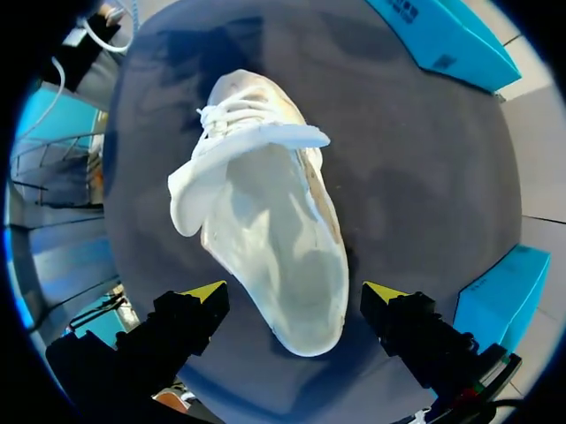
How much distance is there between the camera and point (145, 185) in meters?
0.22

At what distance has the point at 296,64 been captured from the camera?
19.9 centimetres

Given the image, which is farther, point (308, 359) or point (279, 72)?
point (308, 359)

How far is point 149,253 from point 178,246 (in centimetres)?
6.8

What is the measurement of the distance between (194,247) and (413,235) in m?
0.30

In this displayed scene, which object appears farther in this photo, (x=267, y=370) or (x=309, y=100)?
(x=267, y=370)

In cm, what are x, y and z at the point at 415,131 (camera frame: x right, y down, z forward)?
(17.0, -12.2, 20.3)

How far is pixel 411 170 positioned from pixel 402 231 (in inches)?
3.31

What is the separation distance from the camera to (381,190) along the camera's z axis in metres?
0.21

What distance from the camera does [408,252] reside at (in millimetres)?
219

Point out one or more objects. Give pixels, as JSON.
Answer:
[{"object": "sneaker", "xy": [266, 238]}]

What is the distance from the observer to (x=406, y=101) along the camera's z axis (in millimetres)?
199

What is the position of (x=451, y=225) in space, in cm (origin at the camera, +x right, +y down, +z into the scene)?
(24.2, 1.3, 21.4)

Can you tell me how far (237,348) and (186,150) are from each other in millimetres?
313

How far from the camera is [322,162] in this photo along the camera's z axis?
0.21 meters

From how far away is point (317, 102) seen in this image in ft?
0.67

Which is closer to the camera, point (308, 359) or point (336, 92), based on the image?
point (336, 92)

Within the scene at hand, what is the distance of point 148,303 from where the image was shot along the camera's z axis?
0.24 metres
